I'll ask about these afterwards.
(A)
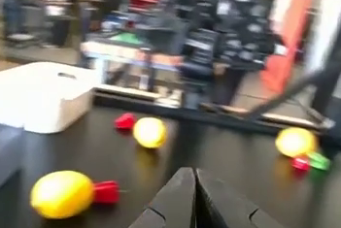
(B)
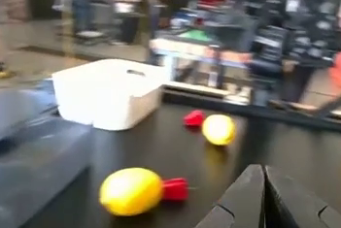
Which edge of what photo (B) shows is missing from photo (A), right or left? Left.
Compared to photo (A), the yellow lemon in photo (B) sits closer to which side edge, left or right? Right.
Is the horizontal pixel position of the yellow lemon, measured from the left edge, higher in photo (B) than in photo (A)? Yes.
